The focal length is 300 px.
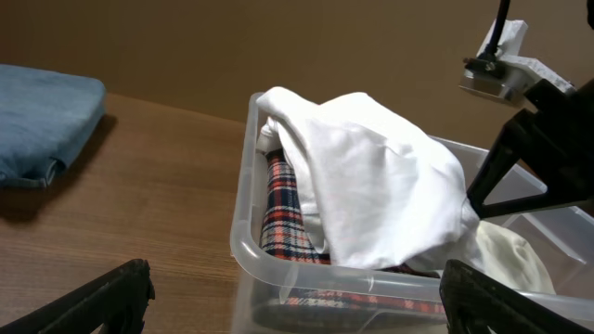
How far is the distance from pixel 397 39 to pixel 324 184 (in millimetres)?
438

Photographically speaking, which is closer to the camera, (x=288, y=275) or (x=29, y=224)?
(x=288, y=275)

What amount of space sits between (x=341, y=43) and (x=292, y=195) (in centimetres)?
40.9

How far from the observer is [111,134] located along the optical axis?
440mm

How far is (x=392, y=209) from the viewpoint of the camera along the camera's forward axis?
0.219 meters

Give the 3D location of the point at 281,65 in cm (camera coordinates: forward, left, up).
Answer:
(55.4, 3.0, 18.9)

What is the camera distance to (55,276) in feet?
0.802

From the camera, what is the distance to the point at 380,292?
0.163 m

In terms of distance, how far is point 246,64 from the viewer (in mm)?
548

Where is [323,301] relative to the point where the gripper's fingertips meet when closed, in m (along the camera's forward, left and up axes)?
(0.073, -0.015, -0.041)

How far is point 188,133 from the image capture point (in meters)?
0.509

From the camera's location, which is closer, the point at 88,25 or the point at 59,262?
the point at 59,262

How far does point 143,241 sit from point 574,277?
45.1 centimetres

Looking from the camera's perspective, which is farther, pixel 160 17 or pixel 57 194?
pixel 160 17

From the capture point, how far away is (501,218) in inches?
16.09

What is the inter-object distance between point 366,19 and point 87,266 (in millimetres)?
528

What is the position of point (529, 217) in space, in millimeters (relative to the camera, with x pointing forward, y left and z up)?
(376, -292, -62)

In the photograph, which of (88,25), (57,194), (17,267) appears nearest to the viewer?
(17,267)

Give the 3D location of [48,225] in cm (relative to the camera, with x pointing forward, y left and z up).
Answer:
(28.2, 23.6, -5.5)

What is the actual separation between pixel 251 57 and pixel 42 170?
358 mm

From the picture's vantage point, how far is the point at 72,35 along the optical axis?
19.69 inches

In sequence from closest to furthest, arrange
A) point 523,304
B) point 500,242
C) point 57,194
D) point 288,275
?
point 523,304, point 288,275, point 57,194, point 500,242

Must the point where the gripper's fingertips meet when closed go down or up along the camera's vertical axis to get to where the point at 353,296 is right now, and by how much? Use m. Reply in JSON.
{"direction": "down", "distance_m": 0.038}

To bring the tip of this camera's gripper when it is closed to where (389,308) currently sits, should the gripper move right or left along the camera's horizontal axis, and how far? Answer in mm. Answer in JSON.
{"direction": "right", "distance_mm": 55}

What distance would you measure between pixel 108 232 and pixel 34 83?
0.264m

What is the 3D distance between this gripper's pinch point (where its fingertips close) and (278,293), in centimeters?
7.3

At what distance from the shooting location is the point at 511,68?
208mm
